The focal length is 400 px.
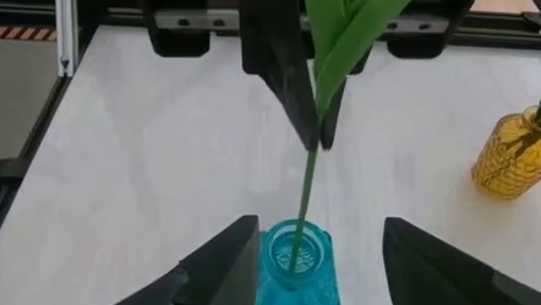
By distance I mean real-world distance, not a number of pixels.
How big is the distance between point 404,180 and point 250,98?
0.218 meters

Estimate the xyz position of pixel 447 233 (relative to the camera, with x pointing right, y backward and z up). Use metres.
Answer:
(0.186, -0.405, -0.085)

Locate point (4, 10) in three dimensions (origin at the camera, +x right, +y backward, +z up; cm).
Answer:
(-38.4, -58.8, 20.5)

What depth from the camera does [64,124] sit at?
0.476m

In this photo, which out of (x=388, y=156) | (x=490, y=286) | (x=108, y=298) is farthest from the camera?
(x=388, y=156)

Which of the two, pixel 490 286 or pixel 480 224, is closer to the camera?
pixel 490 286

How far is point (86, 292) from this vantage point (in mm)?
354

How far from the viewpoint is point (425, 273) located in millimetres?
78

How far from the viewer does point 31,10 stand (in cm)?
59.0

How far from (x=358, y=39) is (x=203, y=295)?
0.087 meters

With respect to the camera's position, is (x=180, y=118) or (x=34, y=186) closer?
(x=34, y=186)

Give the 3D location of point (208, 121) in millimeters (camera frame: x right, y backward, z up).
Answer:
(-75, -488, 37)

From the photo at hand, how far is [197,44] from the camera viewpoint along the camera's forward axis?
0.788ft

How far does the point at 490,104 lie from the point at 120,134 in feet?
1.583

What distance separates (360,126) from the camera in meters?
0.495

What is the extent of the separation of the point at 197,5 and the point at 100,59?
15.35 inches

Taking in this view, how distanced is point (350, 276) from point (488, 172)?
19.4cm

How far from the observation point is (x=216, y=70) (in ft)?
1.801

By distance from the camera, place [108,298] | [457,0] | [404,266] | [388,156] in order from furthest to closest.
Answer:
[388,156]
[108,298]
[457,0]
[404,266]

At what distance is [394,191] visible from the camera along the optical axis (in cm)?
43.5

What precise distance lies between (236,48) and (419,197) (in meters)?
0.329

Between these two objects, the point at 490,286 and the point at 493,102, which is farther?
the point at 493,102

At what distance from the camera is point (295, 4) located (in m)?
0.199
